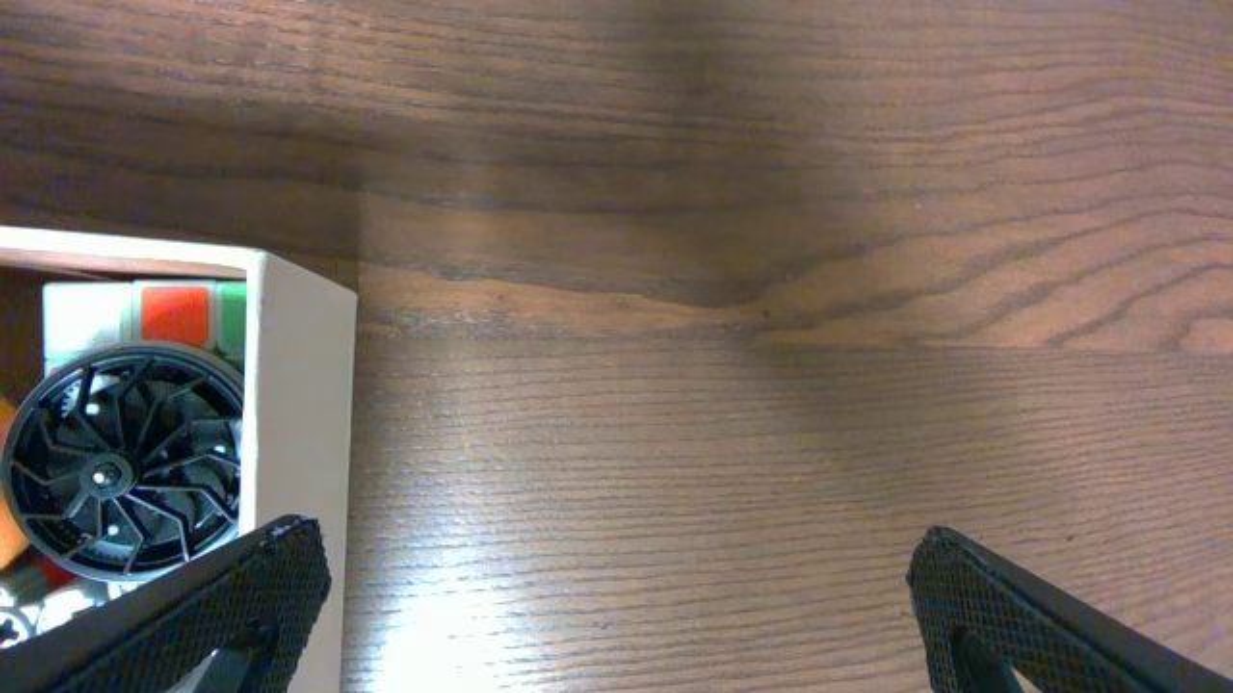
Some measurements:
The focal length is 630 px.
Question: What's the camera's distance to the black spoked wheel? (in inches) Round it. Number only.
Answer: 5

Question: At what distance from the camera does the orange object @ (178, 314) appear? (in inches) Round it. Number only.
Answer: 6

